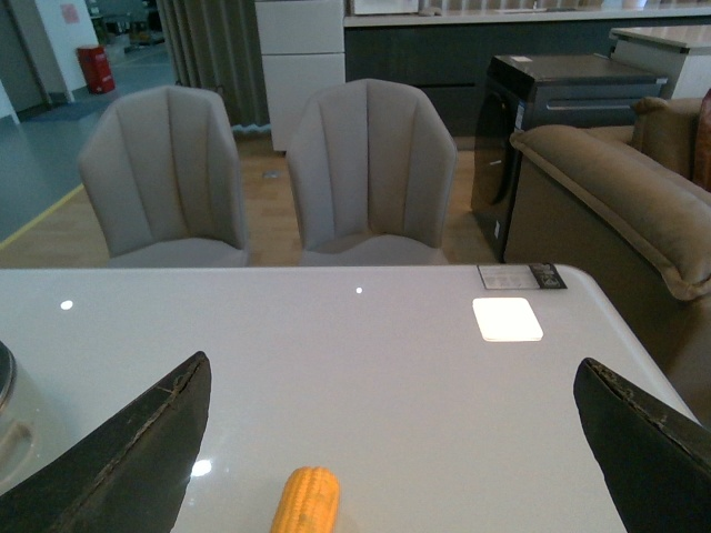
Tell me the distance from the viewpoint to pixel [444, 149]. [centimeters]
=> 117.5cm.
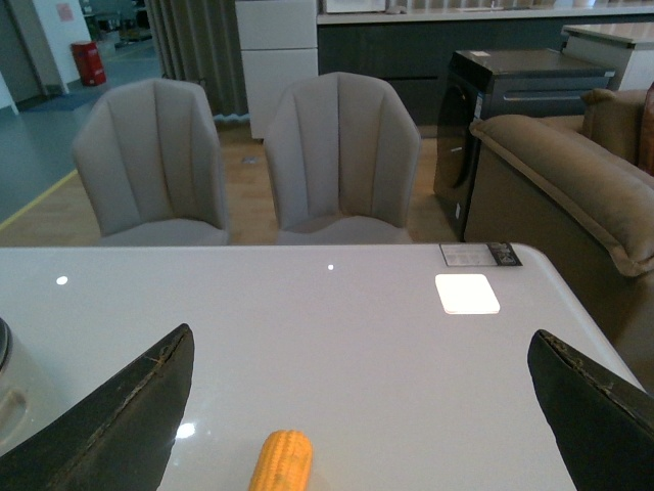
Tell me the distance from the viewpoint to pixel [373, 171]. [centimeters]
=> 129.7cm.
